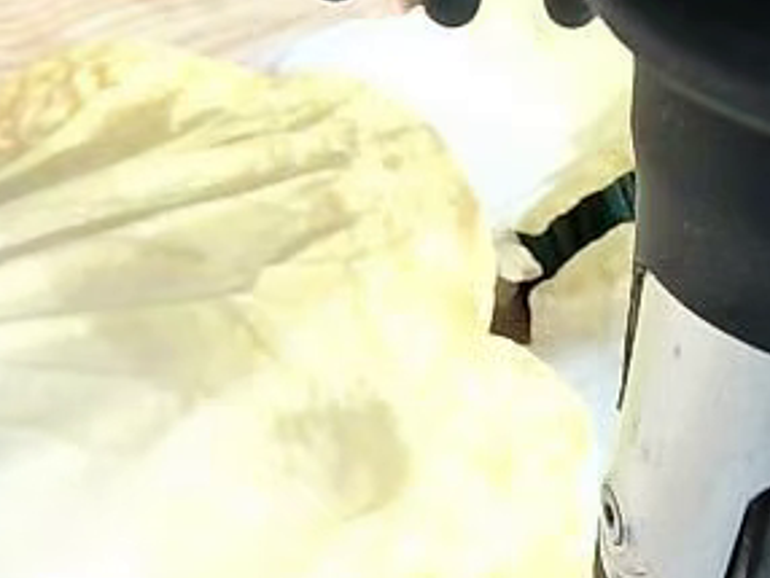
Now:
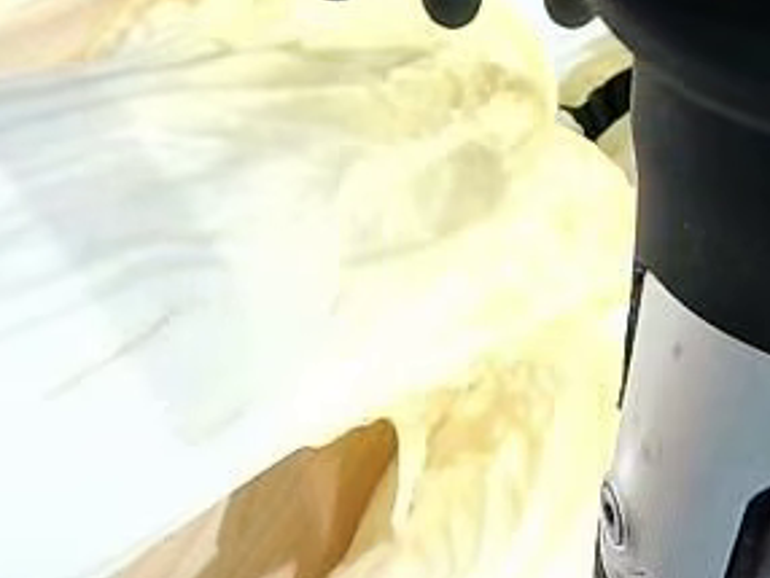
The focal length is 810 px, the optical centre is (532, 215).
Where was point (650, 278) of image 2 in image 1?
on the gripper
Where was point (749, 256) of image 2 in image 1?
on the gripper
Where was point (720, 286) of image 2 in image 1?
on the gripper
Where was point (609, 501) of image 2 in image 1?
on the gripper
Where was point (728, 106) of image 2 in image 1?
on the gripper
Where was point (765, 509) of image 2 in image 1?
on the gripper
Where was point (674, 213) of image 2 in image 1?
on the gripper
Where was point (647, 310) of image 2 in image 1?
on the gripper
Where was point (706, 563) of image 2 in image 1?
on the gripper
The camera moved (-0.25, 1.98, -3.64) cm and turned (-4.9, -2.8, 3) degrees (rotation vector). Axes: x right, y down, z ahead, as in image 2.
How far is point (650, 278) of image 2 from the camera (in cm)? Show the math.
Same point in image 1: it moves with the camera, so can't triangulate
Depth by eye ≈ 7.3 cm
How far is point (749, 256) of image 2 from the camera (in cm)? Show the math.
Same point in image 1: it moves with the camera, so can't triangulate
Depth by eye ≈ 6.2 cm
